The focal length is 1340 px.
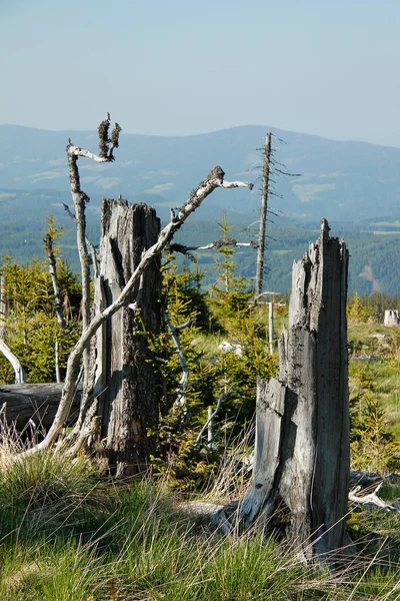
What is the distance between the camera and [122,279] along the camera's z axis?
40.8 feet

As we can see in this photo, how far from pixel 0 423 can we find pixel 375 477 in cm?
458

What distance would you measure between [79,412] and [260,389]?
4669 mm

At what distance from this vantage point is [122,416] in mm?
12180

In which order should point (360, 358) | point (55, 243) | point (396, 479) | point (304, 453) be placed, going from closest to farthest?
point (304, 453), point (396, 479), point (55, 243), point (360, 358)

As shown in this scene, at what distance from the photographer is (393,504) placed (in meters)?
13.4

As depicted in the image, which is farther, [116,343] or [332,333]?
[116,343]

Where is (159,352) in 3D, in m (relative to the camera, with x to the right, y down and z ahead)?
(-0.38, 0.49, 12.61)

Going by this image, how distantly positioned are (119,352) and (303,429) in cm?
380

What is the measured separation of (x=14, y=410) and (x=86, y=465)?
2.01 meters

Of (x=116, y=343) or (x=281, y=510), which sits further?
(x=116, y=343)

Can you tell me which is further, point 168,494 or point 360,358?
point 360,358

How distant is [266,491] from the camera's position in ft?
29.6

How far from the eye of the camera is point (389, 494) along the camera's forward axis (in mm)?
14695

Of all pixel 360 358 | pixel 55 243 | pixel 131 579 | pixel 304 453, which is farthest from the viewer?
pixel 360 358

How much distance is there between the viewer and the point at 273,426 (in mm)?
8961

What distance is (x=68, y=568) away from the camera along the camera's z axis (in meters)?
7.18

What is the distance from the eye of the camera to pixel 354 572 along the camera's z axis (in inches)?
334

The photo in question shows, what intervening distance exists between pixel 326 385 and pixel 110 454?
3728mm

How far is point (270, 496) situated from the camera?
9.04 metres

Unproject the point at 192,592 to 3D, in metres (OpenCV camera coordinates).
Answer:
(-0.04, 1.55, 7.12)

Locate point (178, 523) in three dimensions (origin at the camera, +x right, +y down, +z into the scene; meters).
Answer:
(-0.16, 1.62, 9.72)

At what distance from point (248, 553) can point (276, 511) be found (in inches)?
47.5
